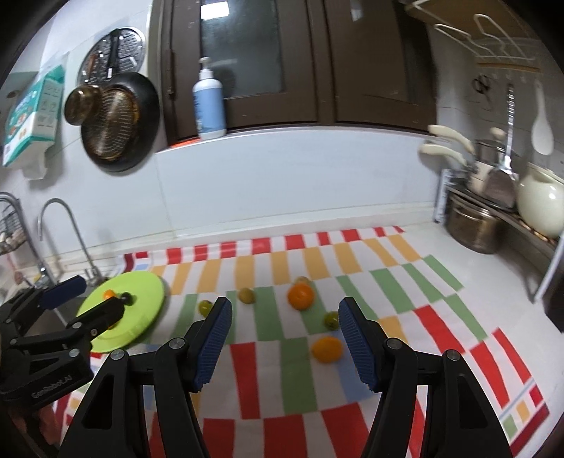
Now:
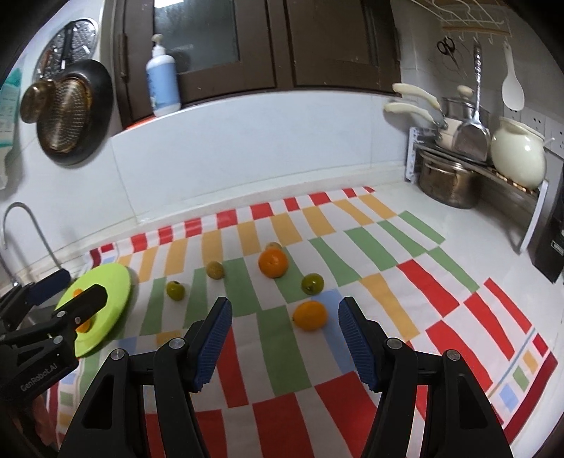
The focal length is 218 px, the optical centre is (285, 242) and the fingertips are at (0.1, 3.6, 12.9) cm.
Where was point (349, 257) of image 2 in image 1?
[370, 297]
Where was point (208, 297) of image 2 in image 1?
[237, 321]
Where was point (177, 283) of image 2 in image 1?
[209, 302]
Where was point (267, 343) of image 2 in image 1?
[285, 369]
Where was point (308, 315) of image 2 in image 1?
[326, 348]
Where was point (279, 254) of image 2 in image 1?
[307, 289]
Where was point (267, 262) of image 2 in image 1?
[295, 296]
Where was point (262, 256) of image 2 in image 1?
[291, 289]
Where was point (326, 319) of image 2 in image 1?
[341, 354]
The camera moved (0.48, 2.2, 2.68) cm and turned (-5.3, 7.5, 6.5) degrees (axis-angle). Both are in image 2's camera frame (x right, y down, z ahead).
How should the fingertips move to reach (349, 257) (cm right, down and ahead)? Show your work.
Match in image 1: (370, 297)
Lens distortion: small
Without the rotation = (370, 297) rotated by (5.3, -7.5, -6.5) degrees = (342, 266)
Shift in y = 266 - 257 = 9 px, too small to triangulate
Depth by eye ≈ 32.3 cm
Right of the camera ≈ 9.7 cm
Down from the camera ≈ 2.2 cm
Offset = (right, down, depth) - fingertips = (9.7, 2.2, 32.3) - (0.1, 3.6, 12.9) = (9.6, -1.4, 19.4) cm
Would the fingertips close on that exact spot? no
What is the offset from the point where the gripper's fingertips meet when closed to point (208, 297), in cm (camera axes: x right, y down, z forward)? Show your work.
Match in image 1: (237, 321)
Lens distortion: too large to triangulate
Depth by eye ≈ 27.9 cm
Right of the camera ≈ -10.5 cm
Down from the camera ≈ 7.6 cm
Offset = (right, down, depth) - fingertips = (-10.5, 7.6, 27.9) - (0.1, 3.6, 12.9) = (-10.6, 4.0, 15.0) cm
Would the fingertips close on that exact spot? no
